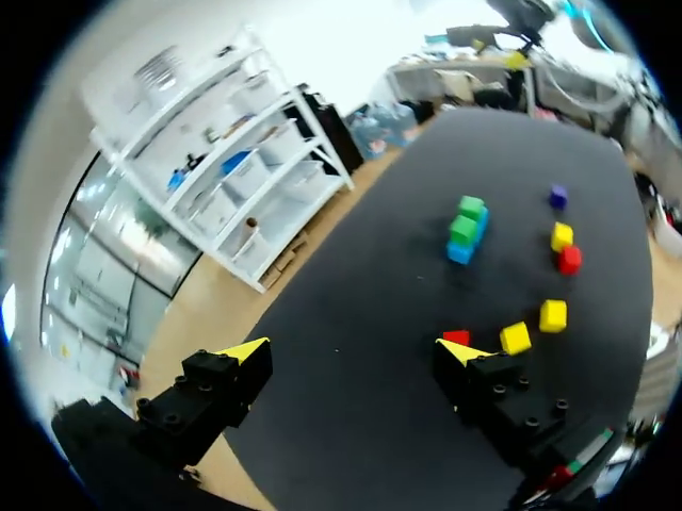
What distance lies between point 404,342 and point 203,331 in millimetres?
2136

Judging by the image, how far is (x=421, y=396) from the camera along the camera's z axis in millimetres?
236

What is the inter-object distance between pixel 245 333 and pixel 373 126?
2044 mm

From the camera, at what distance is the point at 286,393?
31.4cm

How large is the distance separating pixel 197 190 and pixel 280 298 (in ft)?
4.925

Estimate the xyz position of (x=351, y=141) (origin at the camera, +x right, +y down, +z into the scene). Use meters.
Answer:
(-0.002, -1.073, 1.821)

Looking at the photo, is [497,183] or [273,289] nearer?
[497,183]

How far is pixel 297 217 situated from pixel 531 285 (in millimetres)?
1611

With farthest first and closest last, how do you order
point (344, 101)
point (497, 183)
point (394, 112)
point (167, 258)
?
point (167, 258) → point (344, 101) → point (394, 112) → point (497, 183)

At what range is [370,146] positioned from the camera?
191.1 centimetres

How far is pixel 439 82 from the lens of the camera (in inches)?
85.98

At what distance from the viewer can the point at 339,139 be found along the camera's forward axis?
1.744 metres

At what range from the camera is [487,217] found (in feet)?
1.097

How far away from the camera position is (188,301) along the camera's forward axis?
2.150m

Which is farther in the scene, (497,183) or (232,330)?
(232,330)

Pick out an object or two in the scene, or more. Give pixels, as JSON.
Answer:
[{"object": "red cube", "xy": [457, 339]}]

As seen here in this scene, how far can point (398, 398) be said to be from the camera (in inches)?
9.73

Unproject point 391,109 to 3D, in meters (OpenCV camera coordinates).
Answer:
(0.374, -1.403, 1.719)
